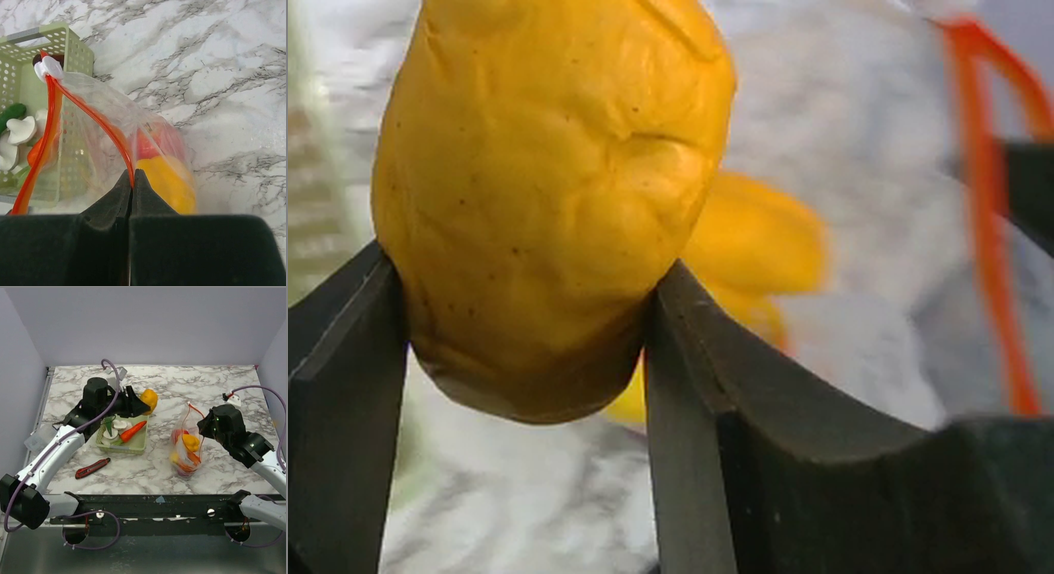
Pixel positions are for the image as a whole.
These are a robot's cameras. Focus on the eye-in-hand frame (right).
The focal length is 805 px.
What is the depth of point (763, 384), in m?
0.083
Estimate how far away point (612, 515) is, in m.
0.463
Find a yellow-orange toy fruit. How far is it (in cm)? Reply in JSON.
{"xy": [551, 150], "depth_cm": 11.0}
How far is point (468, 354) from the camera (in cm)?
12.6
